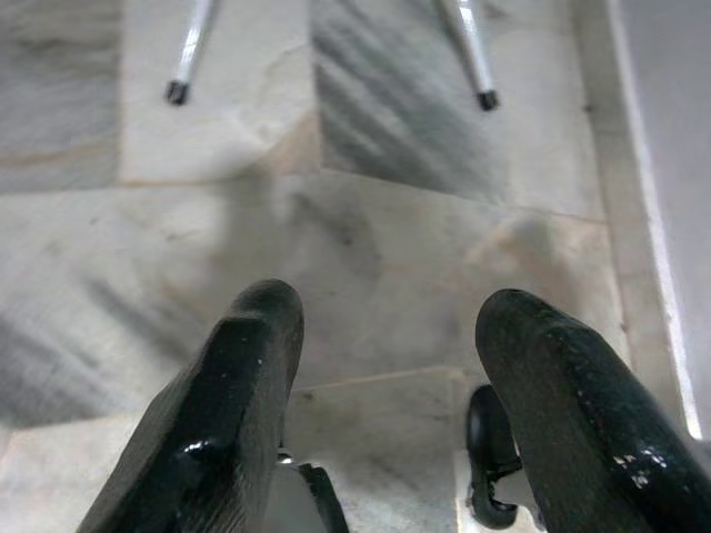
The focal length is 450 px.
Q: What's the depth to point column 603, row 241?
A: It's roughly 75.9 centimeters from the lens.
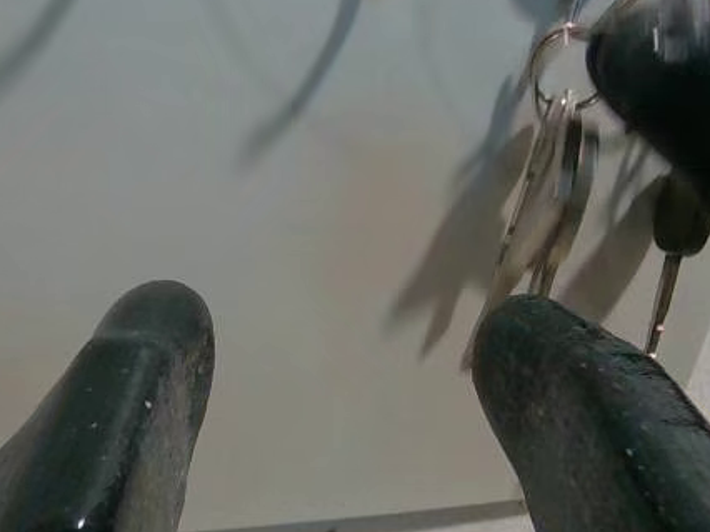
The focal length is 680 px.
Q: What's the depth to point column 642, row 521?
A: It's roughly 6.4 centimeters from the lens.
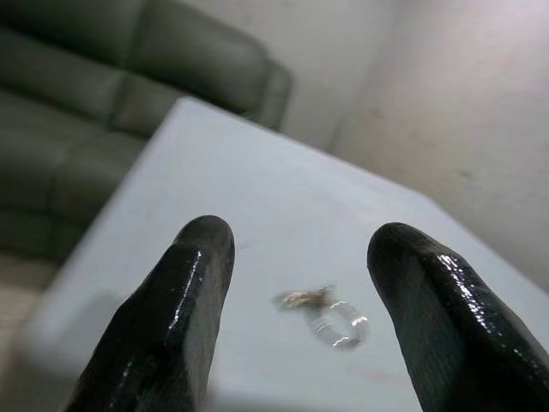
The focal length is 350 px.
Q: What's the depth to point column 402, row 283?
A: It's roughly 8.5 centimeters from the lens.
